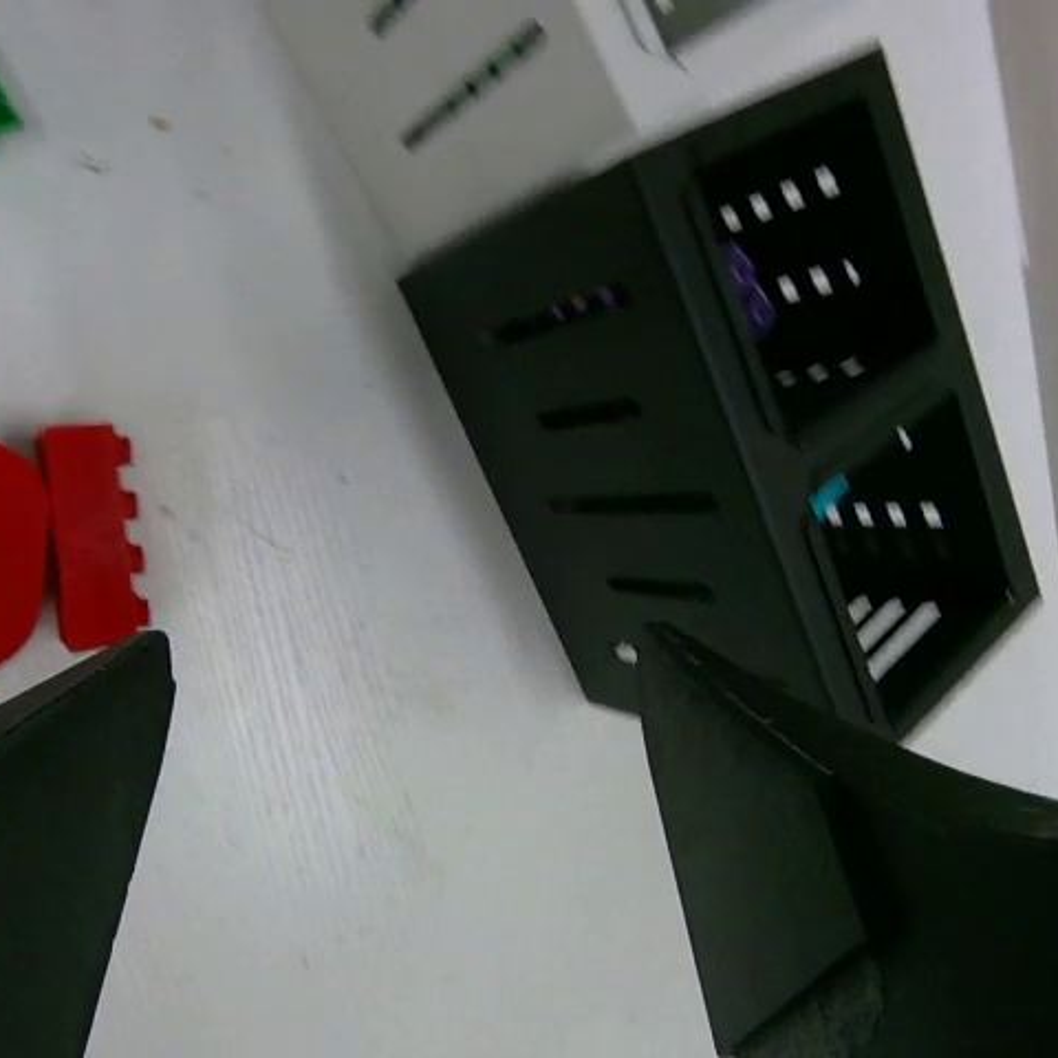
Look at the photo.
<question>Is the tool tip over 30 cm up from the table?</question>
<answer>No.</answer>
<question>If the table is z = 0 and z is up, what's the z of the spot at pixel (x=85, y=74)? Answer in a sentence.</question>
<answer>The spot at pixel (x=85, y=74) is 0.0 cm above the table.</answer>
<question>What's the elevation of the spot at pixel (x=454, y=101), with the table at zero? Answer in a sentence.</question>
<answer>Measured up from the table, the spot at pixel (x=454, y=101) is at 7.1 cm.</answer>
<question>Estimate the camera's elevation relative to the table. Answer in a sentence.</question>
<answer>The camera is 29.0 cm above the table.</answer>
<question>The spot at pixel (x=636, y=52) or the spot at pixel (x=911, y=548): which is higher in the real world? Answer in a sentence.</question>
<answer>Of the spot at pixel (x=636, y=52) and the spot at pixel (x=911, y=548), the spot at pixel (x=636, y=52) is higher.</answer>
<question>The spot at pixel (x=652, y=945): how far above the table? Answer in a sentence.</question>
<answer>Measured up from the table, the spot at pixel (x=652, y=945) is at 0.0 cm.</answer>
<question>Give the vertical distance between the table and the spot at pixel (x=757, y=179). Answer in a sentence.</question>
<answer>The spot at pixel (x=757, y=179) is 9.0 cm above the table.</answer>
